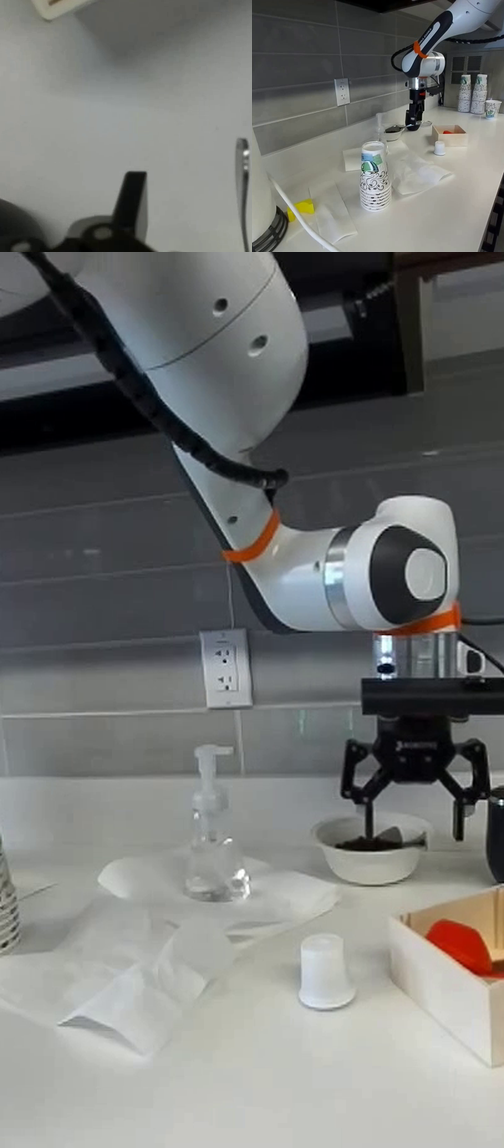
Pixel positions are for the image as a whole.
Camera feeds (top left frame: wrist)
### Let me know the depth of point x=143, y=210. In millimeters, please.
About 143 millimeters from the camera.

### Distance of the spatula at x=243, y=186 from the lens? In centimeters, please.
Looks like 24.5 centimeters.

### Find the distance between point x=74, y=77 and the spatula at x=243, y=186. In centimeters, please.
About 10.7 centimeters apart.

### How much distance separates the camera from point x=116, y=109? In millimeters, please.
It's roughly 240 millimeters from the lens.

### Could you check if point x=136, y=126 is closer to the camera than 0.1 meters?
No

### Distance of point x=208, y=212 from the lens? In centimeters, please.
Its depth is about 25.4 centimeters.

